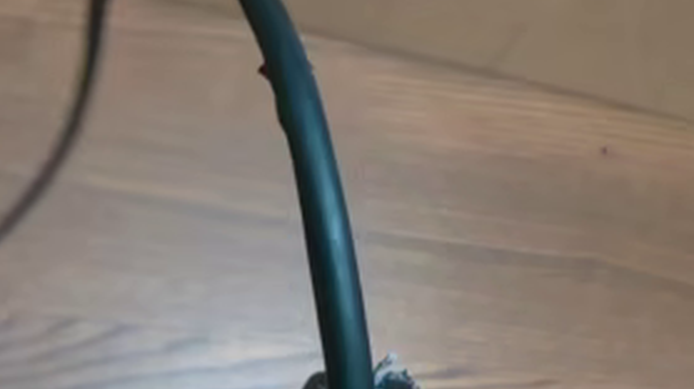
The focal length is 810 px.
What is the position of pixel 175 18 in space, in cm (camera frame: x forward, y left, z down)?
(62.5, 13.2, -13.7)

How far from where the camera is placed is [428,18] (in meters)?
0.639

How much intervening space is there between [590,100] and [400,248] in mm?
250

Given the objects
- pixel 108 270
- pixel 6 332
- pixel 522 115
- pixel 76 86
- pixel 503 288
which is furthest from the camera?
pixel 522 115

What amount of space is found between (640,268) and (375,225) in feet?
0.763

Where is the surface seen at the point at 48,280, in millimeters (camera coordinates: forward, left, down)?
(521, 187, 53)

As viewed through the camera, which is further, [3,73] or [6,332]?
[3,73]

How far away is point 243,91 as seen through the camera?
0.618 m

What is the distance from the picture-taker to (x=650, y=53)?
0.664 m

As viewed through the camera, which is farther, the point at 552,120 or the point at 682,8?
the point at 552,120

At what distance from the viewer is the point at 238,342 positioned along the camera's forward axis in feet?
1.783

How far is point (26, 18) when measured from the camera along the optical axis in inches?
23.05

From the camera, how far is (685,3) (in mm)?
604

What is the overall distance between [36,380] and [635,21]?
500 mm

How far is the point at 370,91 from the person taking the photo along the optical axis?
0.656m

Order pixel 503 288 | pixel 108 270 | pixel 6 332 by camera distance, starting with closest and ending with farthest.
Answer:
pixel 6 332 < pixel 108 270 < pixel 503 288

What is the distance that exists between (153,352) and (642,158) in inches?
17.85

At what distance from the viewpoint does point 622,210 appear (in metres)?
0.689

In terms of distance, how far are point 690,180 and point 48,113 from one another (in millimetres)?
544

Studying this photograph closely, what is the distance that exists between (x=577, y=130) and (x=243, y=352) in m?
0.355

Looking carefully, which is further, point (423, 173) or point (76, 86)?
point (423, 173)

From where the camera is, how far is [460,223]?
2.080 feet

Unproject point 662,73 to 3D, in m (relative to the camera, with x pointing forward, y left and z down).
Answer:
(0.689, -0.274, -0.105)
